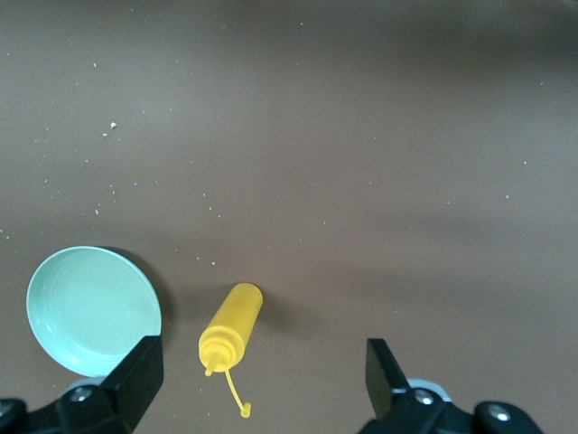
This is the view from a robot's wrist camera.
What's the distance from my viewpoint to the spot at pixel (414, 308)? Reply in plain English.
It's 47.5 centimetres away.

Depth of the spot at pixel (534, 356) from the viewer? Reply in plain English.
Looks like 47.4 centimetres.

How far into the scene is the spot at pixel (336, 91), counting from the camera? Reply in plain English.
I'd say 43.5 centimetres.

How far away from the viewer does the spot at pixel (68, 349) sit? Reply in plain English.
Depth: 52.0 centimetres.

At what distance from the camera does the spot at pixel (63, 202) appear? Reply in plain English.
Somewhere near 49.1 centimetres.

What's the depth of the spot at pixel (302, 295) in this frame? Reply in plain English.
About 48.5 centimetres.

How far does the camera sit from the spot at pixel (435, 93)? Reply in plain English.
Close to 42.7 centimetres.

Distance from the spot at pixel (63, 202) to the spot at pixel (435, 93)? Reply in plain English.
Close to 52.0 centimetres.

